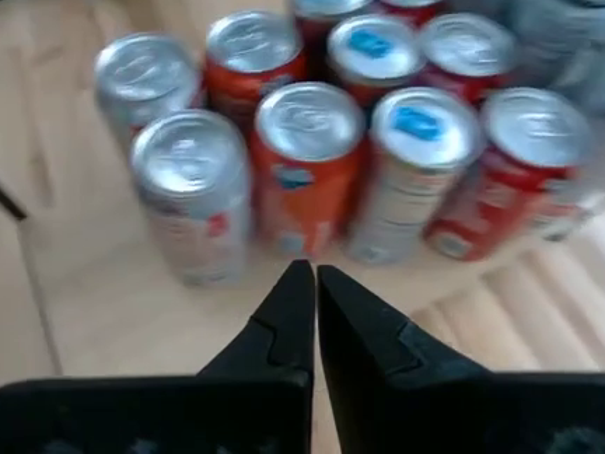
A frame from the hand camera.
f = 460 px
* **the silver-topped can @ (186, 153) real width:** 0.056 metres
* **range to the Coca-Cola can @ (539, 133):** 0.244 metres
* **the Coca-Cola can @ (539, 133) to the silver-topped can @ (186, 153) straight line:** 0.188 metres
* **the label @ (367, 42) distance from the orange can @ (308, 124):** 0.063 metres
